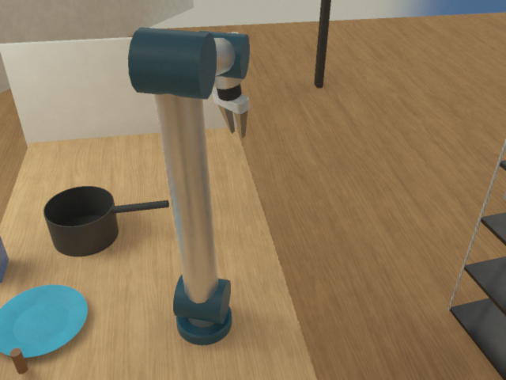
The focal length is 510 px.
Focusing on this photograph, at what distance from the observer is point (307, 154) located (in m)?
3.243

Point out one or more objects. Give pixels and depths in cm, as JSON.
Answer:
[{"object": "pot", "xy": [84, 212], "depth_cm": 162.7}, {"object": "cylinder", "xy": [19, 360], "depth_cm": 114.2}]

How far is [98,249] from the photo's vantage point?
1.494 meters

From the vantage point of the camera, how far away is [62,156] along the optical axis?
76.19 inches

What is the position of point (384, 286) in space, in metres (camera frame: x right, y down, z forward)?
(0.598, 0.440, 2.314)

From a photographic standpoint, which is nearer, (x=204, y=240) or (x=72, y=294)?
(x=204, y=240)

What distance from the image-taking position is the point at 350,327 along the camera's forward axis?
212.5 centimetres

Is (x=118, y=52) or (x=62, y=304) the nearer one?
(x=62, y=304)

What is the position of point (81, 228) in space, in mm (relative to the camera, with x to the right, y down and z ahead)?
(-481, 107, 1425)

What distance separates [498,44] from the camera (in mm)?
4938

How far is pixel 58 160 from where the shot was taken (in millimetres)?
1912

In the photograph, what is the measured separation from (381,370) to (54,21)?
12.241 ft

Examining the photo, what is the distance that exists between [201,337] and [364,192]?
1887mm

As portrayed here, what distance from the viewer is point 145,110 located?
79.69 inches

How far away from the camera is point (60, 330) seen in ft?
4.145

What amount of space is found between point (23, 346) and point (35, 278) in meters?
0.240

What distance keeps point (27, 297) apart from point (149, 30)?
34.13 inches

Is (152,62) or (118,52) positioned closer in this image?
(152,62)
